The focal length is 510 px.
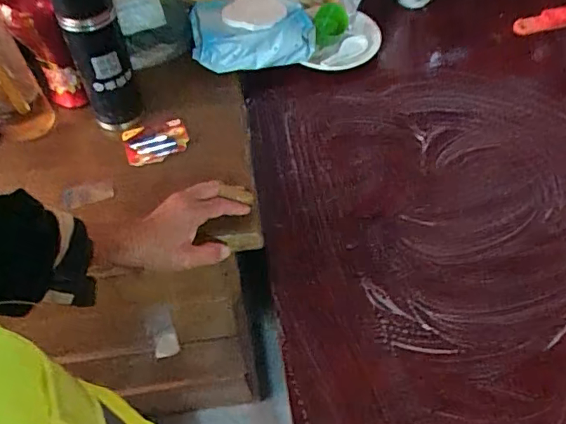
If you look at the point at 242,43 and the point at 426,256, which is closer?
the point at 426,256

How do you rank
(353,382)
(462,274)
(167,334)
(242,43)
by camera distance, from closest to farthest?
(353,382), (462,274), (242,43), (167,334)

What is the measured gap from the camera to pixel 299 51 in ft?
2.580

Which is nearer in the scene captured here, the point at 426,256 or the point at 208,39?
the point at 426,256

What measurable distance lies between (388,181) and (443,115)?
16.3cm

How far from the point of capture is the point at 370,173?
0.682m

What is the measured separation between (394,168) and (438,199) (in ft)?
0.240

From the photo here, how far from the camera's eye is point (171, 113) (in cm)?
71.9

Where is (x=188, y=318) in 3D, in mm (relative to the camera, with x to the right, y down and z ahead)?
(-141, 158, 754)

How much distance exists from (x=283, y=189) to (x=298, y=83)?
0.181 meters

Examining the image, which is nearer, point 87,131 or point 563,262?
point 563,262

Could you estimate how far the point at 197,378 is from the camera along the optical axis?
104.8 centimetres

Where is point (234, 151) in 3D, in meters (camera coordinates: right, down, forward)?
(-0.065, -0.082, 0.679)

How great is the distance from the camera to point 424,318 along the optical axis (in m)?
0.557

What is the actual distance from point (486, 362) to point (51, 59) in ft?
2.080

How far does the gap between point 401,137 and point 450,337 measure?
0.291 meters

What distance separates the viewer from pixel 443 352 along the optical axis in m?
0.533

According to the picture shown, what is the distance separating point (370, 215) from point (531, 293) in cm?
20.3

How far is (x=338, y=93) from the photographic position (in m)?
0.766

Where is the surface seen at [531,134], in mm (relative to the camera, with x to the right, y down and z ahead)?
(358, -113, 730)

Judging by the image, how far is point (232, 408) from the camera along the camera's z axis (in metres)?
1.261

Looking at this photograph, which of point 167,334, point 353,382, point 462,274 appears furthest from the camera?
point 167,334

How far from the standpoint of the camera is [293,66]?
77.6cm
